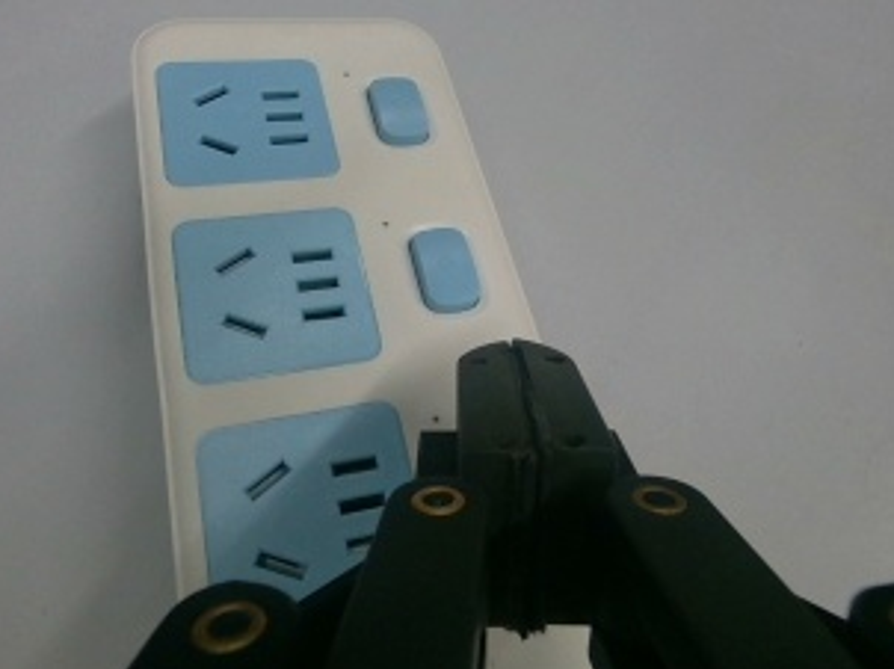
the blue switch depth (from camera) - 128 millimetres
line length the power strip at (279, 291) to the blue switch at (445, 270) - 32 millimetres
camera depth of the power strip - 119 millimetres
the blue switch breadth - 12 millimetres
